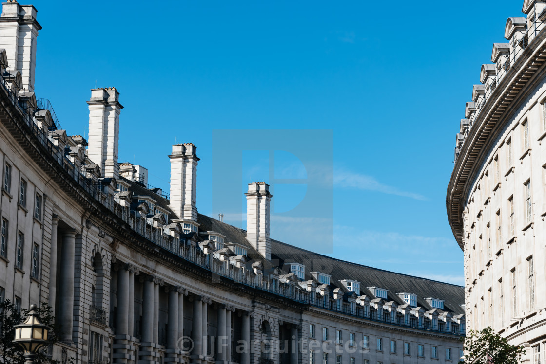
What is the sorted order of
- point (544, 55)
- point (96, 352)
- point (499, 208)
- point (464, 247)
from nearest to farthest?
1. point (544, 55)
2. point (499, 208)
3. point (96, 352)
4. point (464, 247)

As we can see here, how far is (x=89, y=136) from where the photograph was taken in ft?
222

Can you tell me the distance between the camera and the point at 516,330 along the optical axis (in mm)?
43062

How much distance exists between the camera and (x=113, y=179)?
201 feet

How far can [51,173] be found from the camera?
49.1 meters

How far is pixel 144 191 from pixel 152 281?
41.5 feet

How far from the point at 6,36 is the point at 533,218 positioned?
32385mm

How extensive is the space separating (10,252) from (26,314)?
221 inches

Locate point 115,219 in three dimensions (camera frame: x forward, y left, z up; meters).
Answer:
(59.78, 10.42, -2.50)

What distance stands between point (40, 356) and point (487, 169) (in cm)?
2824

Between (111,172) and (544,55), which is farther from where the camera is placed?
(111,172)

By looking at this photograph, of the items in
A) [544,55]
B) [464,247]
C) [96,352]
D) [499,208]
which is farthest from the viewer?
[464,247]

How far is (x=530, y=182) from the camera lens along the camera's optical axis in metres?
41.9

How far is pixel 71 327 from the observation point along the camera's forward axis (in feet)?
175

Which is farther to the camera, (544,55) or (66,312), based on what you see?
(66,312)

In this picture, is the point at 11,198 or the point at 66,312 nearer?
the point at 11,198

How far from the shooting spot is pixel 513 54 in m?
46.1

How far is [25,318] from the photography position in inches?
1426

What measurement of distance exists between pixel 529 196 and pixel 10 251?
961 inches

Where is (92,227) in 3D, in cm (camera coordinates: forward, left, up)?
(5728, 1140, -289)

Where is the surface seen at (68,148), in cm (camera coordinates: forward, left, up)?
(5584, 1259, 209)

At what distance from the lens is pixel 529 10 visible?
146 feet

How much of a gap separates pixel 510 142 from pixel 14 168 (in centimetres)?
2511
